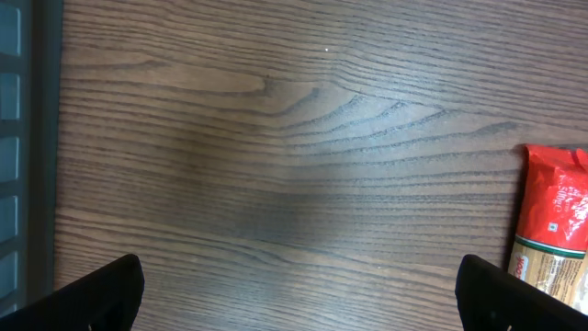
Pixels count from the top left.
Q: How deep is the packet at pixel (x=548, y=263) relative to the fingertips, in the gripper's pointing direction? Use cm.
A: The packet at pixel (x=548, y=263) is 8.3 cm ahead.
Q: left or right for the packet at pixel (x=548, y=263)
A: For the packet at pixel (x=548, y=263), it's right.
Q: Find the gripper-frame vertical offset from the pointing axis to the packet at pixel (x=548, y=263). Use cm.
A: It's 7.7 cm down in the gripper's frame.
